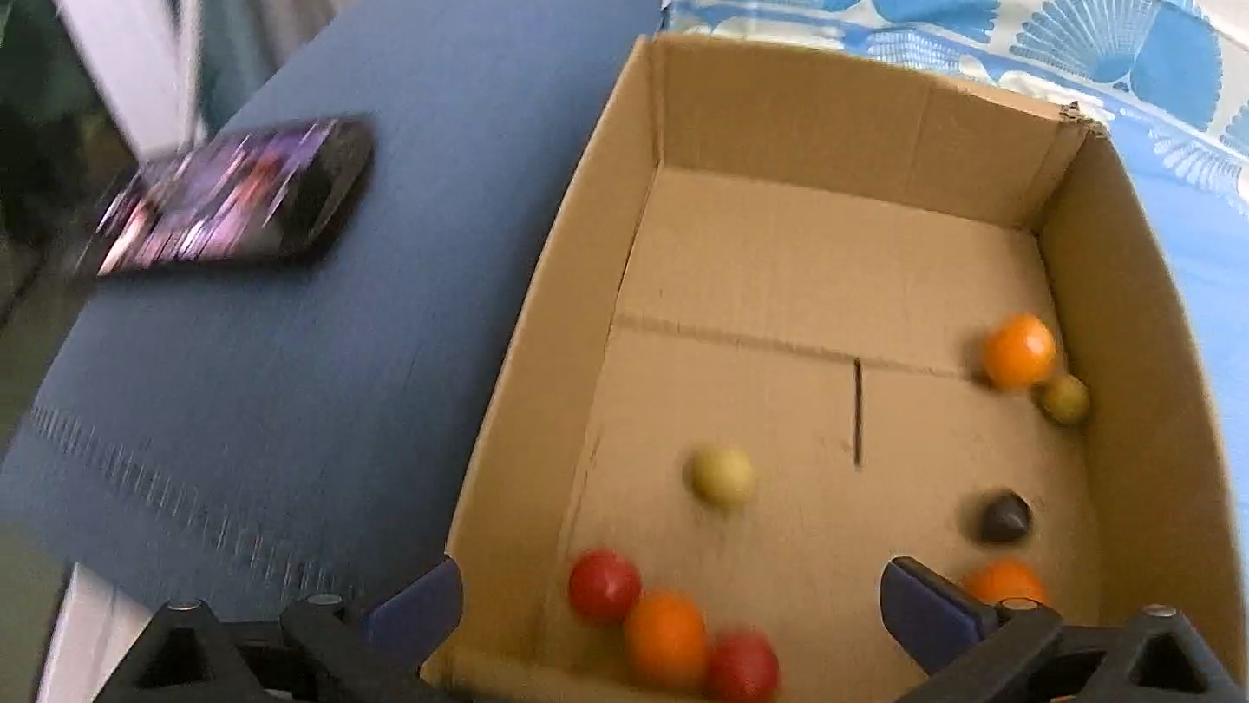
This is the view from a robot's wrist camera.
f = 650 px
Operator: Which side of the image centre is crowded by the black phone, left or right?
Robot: left
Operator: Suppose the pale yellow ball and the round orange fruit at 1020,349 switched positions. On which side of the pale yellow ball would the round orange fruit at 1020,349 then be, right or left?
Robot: left
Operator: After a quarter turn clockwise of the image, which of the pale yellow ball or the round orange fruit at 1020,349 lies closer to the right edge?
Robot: the round orange fruit
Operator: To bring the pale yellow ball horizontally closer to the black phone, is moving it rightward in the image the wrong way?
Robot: yes
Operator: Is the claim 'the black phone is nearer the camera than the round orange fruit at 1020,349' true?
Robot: yes
